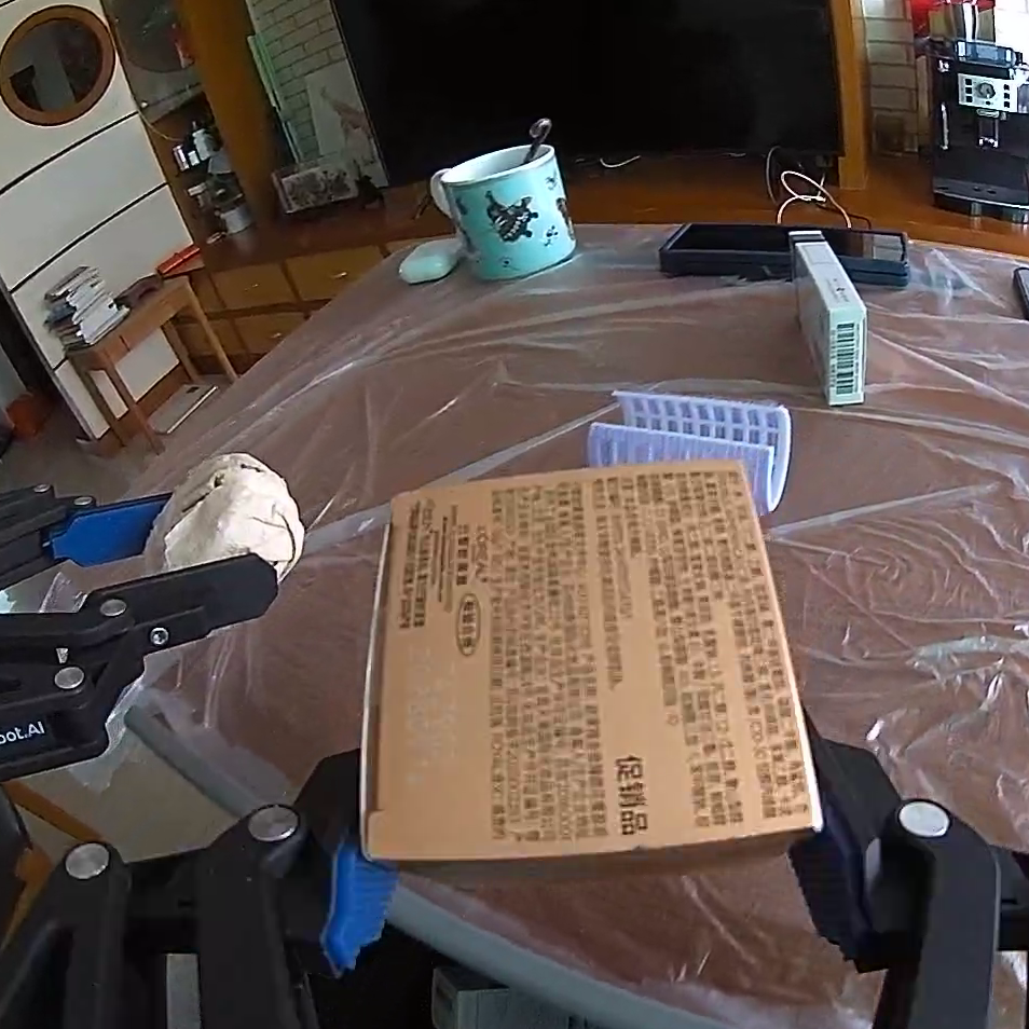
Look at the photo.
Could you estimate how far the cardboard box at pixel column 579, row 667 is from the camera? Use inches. around 3.3 inches
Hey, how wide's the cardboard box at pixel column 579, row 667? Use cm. around 5.6 centimeters
